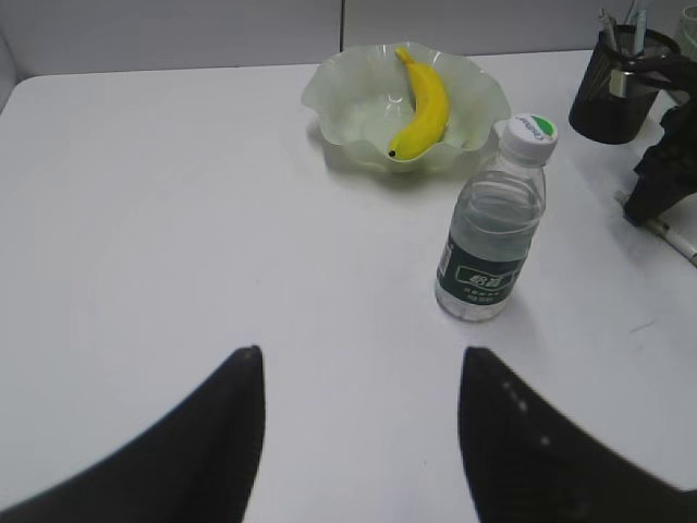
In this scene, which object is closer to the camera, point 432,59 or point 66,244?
point 66,244

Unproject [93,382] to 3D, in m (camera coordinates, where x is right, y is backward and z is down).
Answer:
(-0.182, -0.384, 0.101)

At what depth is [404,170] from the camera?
530mm

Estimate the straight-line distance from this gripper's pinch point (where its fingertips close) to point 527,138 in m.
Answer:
0.24

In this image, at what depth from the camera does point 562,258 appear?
48.0 cm

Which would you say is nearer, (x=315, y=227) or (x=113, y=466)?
(x=113, y=466)

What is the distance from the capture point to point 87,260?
0.46 metres

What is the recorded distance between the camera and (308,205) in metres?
0.52

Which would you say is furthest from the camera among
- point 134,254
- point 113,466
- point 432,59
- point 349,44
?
point 349,44

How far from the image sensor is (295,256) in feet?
1.55

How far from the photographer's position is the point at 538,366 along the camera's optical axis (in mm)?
404

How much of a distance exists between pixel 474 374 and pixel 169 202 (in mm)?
459

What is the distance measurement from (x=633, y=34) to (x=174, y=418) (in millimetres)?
654

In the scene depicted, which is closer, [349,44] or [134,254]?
[134,254]

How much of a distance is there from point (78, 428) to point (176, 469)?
342 millimetres

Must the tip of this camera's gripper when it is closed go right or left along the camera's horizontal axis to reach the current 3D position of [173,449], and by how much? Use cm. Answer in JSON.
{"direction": "left", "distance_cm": 2.8}

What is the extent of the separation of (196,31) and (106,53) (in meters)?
0.11

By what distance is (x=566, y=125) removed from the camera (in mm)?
626

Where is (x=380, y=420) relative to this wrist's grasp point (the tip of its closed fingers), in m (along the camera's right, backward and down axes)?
(0.019, -0.251, 0.088)

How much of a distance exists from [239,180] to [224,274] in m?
0.12

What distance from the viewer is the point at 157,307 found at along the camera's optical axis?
430 millimetres

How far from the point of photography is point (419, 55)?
63.2 cm

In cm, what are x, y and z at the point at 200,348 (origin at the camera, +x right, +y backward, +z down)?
(-11.2, -40.6, 8.1)

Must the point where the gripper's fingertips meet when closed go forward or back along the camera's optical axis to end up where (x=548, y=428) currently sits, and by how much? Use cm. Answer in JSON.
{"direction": "back", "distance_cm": 3.6}

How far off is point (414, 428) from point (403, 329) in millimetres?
80

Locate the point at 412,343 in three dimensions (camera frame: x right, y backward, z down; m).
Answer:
(0.049, -0.414, 0.079)

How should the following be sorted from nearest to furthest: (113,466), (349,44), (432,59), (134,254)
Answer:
(113,466)
(134,254)
(432,59)
(349,44)
